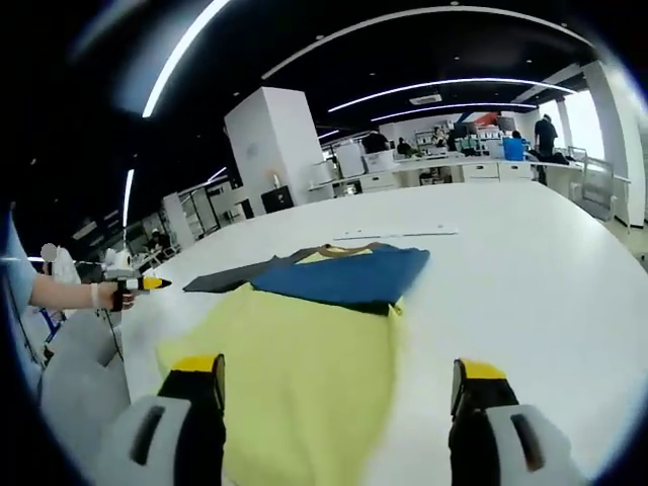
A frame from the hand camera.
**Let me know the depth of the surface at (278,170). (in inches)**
Roughly 103.7 in

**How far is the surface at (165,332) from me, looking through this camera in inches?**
Roughly 12.5 in

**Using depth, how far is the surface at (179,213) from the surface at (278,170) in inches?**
Roughly 159.8 in

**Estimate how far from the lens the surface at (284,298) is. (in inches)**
Roughly 12.9 in

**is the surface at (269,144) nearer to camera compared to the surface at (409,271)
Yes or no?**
No

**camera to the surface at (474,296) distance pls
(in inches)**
Roughly 8.5 in

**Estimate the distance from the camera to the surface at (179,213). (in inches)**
Roughly 183.1 in

